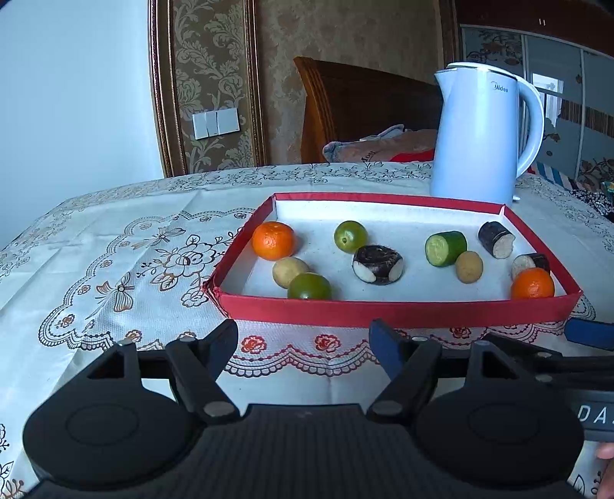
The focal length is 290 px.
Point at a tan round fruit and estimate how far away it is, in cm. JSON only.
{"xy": [288, 267], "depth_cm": 23.4}
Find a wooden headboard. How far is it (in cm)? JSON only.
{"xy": [352, 103], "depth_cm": 122.6}
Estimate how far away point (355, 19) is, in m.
1.172
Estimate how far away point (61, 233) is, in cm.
39.3
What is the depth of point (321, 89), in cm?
108.3
